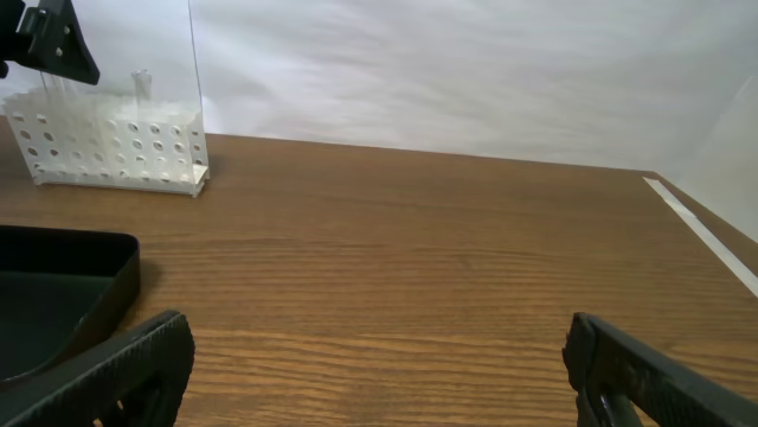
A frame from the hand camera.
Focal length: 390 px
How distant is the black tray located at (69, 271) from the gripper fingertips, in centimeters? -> about 34 cm
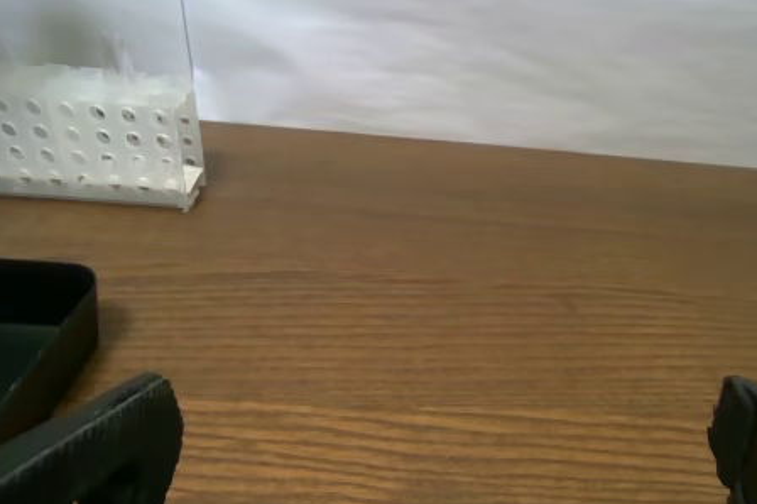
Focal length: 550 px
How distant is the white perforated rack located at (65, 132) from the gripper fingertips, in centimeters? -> about 44 cm
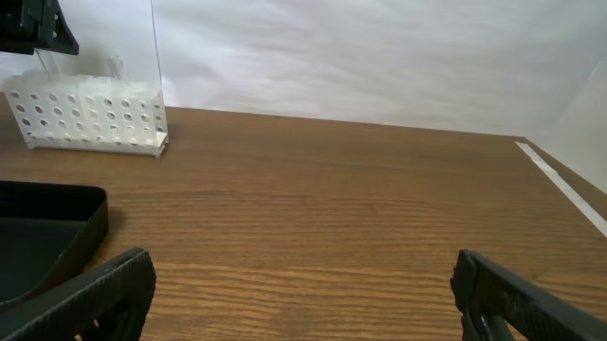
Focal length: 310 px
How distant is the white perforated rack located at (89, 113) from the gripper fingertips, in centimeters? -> about 44 cm
